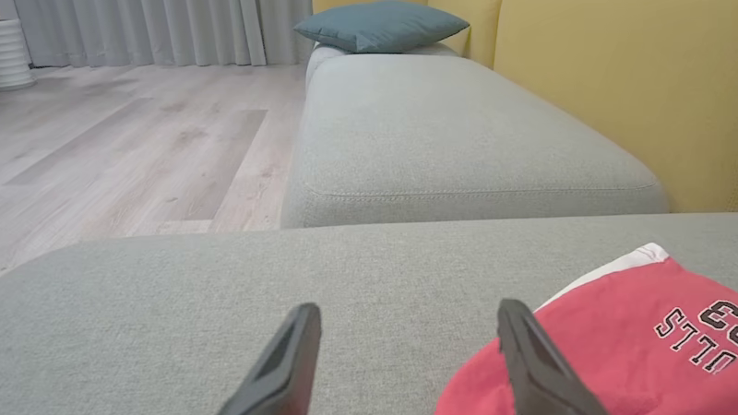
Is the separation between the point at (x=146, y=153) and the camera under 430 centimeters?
Yep

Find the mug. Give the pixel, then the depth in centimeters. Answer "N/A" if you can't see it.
N/A

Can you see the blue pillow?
Yep

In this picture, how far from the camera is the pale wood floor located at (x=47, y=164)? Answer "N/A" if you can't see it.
169.1 centimeters

